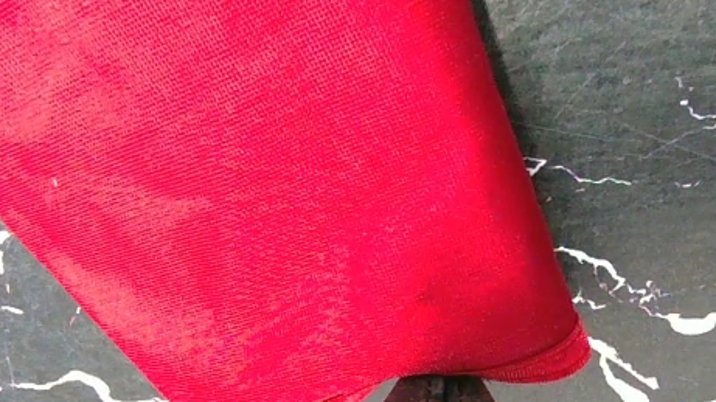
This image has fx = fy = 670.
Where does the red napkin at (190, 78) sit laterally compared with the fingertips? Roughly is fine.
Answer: left by 4 centimeters
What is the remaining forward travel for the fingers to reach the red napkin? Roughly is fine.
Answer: about 2 centimeters
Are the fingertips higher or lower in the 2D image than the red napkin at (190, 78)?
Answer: lower
